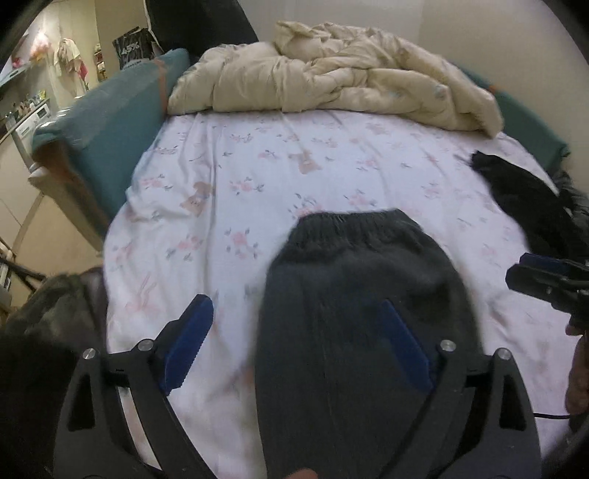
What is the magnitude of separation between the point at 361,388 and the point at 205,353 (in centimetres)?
15.8

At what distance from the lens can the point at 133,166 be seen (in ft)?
1.118

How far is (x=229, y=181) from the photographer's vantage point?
1.146ft

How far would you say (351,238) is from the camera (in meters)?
0.250

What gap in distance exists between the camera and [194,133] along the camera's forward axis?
445 millimetres

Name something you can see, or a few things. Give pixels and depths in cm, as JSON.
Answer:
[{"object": "floral bedsheet", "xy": [257, 177], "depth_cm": 36.2}]

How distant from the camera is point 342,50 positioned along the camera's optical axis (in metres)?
0.543

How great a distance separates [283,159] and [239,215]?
15.0 cm

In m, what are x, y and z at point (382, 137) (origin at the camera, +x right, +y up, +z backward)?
(0.203, 0.231, -0.469)

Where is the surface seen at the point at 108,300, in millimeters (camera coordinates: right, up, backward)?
(-243, -83, -210)

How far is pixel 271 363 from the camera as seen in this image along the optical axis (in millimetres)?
173

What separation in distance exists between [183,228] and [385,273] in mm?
265

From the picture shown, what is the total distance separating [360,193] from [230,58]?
508 millimetres

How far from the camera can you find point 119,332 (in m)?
0.184

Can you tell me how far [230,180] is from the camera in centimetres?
35.0

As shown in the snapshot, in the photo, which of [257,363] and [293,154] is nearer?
[257,363]

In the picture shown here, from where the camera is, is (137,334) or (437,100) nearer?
(137,334)

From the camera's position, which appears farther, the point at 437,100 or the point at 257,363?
the point at 437,100
